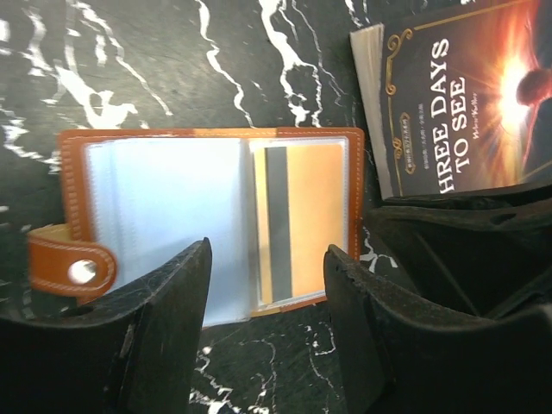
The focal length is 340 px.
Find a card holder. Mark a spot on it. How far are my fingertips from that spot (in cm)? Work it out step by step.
Where the fingertips would meet: pixel (265, 252), depth ~ 14.9 cm
Card holder: pixel (272, 196), depth ~ 17.7 cm
Ahead = object depth - fingertip depth = 17.7 - 14.9 = 2.8 cm
Right of the fingertips ~ 0.4 cm
Down from the fingertips ~ -2.6 cm
Straight-line distance = sqrt(ahead**2 + right**2 + down**2) = sqrt(2.8**2 + 0.4**2 + (-2.6)**2) = 3.8 cm
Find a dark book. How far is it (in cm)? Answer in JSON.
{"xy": [454, 79], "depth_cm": 21.7}
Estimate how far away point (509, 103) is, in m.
0.248
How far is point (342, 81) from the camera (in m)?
0.197
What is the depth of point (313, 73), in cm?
18.8
